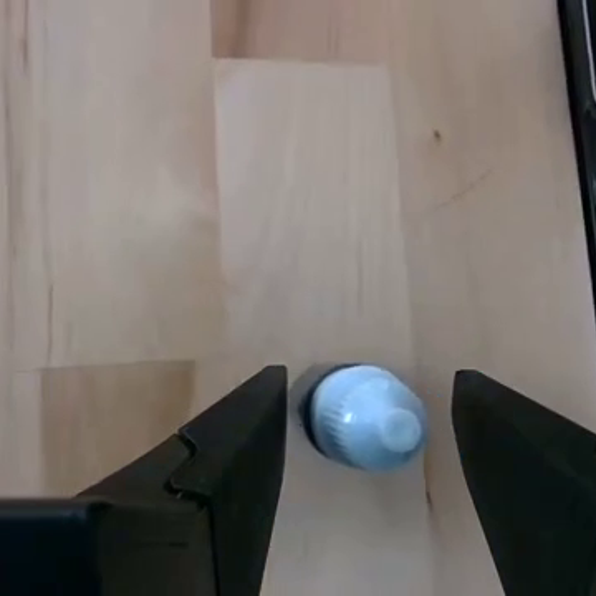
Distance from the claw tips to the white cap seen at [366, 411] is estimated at 0.7 centimeters.
